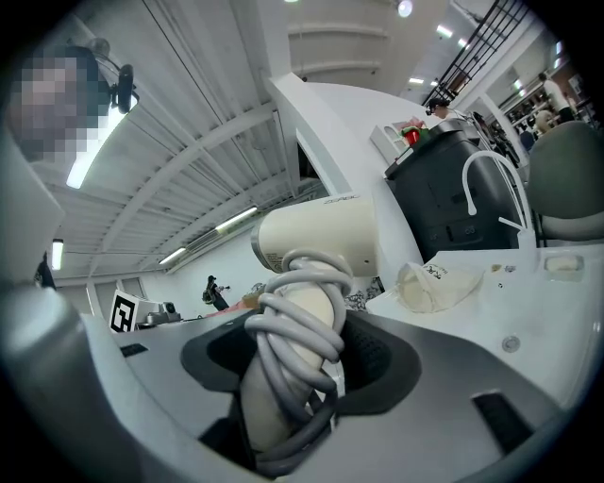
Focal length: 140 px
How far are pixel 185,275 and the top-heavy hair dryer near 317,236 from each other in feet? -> approximately 18.7 feet
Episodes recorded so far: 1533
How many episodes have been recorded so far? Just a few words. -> 1533 episodes
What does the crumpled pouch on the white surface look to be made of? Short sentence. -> It looks like it's made of off-white fabric.
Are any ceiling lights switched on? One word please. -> Yes
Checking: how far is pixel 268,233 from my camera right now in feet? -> approximately 0.4 feet
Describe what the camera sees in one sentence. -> A cream hair dryer with its grey cord wrapped around the handle sits close to the gripper, with a white work surface, a dark bin-like container and a few people in a large white-ceilinged room behind it.
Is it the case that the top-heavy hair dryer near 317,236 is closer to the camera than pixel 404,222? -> yes
